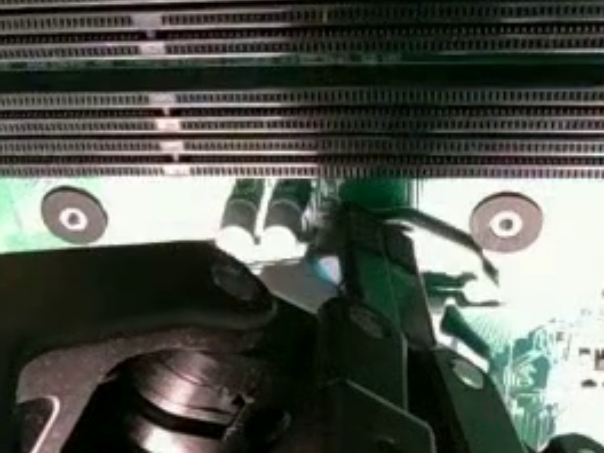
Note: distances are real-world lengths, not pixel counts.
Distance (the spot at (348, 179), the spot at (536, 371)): 5.4 cm.
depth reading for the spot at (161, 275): 11.1 cm.
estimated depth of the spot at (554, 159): 13.5 cm.
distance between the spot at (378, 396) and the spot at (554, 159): 5.2 cm.
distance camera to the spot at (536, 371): 16.9 cm.
